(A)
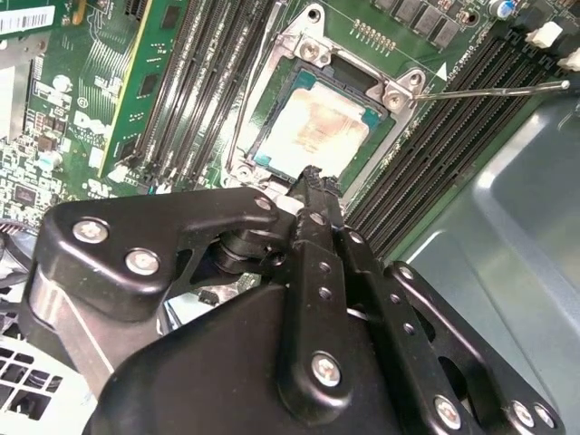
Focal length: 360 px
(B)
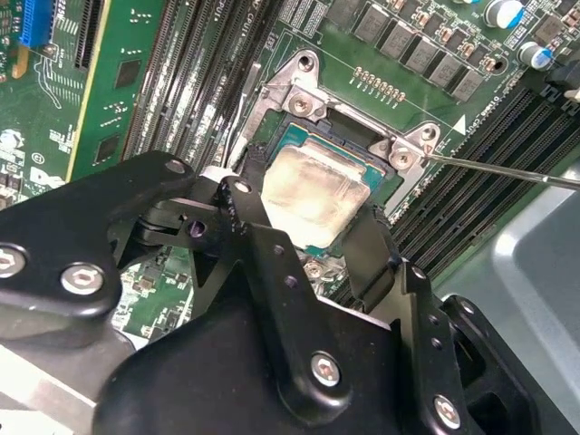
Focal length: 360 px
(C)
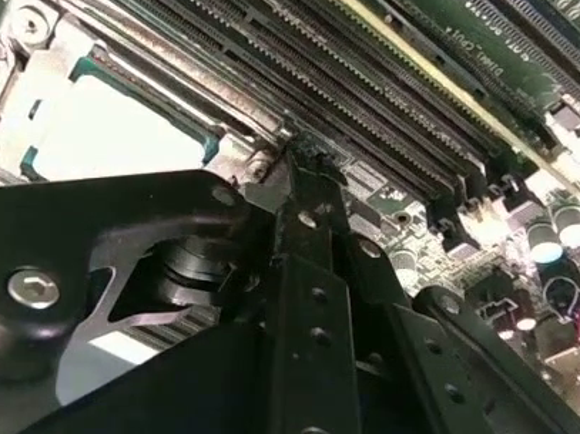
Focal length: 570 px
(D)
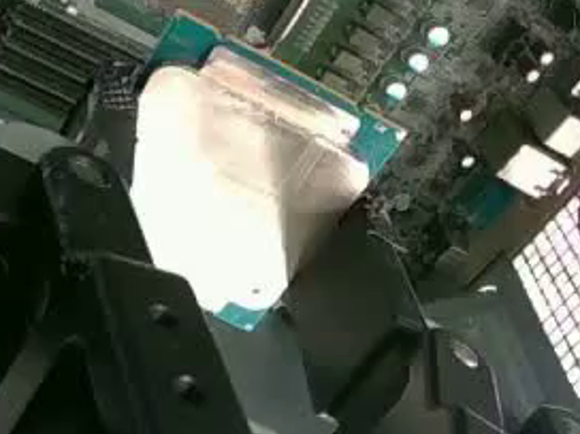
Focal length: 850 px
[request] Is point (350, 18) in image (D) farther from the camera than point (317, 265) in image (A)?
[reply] Yes.
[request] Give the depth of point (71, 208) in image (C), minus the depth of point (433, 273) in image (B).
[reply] -99 millimetres.
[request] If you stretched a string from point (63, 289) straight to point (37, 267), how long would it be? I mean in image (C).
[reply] 5 millimetres.
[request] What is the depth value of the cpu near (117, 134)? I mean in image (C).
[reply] 150 millimetres.
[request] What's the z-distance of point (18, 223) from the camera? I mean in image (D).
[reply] 105 millimetres.
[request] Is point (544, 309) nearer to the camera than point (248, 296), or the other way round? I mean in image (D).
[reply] Point (248, 296).
